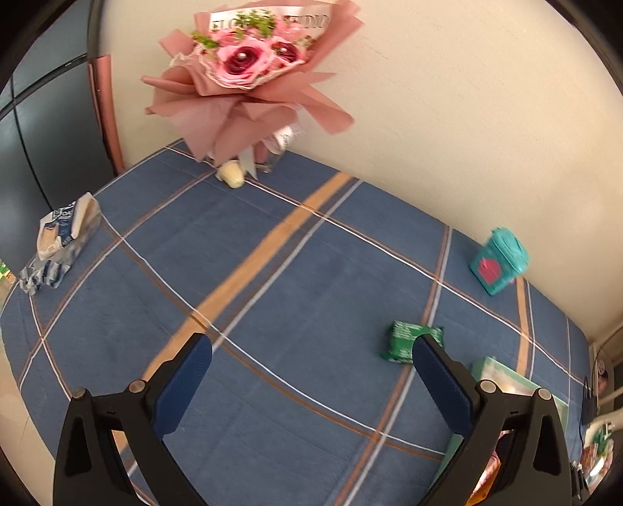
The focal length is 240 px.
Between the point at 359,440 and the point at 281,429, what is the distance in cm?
7.9

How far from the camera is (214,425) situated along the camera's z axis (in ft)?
0.592

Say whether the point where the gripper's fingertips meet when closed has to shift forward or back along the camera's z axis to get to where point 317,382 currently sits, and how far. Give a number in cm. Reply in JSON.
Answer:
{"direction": "forward", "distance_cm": 9.3}

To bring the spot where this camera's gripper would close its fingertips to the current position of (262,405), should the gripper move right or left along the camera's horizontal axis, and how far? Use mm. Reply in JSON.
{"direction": "left", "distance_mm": 46}

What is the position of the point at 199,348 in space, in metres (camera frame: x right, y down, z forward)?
(-0.046, 0.034, 0.089)

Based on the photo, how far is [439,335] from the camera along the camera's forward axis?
24.5 cm

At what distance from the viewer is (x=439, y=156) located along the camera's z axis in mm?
373

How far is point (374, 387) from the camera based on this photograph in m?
0.226

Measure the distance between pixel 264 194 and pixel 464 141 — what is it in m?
0.377

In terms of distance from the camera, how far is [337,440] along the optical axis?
0.621ft

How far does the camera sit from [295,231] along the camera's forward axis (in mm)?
336

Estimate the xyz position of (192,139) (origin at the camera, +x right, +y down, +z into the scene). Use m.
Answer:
(-0.161, -0.175, 0.263)

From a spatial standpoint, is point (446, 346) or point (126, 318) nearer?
point (126, 318)

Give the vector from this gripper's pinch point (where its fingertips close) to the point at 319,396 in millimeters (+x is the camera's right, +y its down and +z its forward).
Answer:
(9, 94, 85)

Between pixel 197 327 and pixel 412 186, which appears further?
pixel 412 186

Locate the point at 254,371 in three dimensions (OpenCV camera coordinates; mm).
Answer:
(-56, 105, 220)

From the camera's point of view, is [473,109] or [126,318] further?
[473,109]

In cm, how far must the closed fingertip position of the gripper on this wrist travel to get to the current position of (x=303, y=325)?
13.0

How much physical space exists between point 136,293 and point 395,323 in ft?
1.029

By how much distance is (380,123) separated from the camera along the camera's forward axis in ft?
1.273

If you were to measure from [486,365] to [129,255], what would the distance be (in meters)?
0.499

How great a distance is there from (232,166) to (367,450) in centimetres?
43.8

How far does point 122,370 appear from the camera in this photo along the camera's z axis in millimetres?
185

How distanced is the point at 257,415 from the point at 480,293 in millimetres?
368

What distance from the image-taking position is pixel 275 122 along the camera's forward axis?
0.251 m

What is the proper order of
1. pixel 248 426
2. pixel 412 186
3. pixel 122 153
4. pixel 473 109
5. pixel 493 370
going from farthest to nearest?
pixel 122 153 → pixel 412 186 → pixel 473 109 → pixel 493 370 → pixel 248 426

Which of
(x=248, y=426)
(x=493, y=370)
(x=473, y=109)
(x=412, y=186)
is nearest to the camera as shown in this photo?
(x=248, y=426)
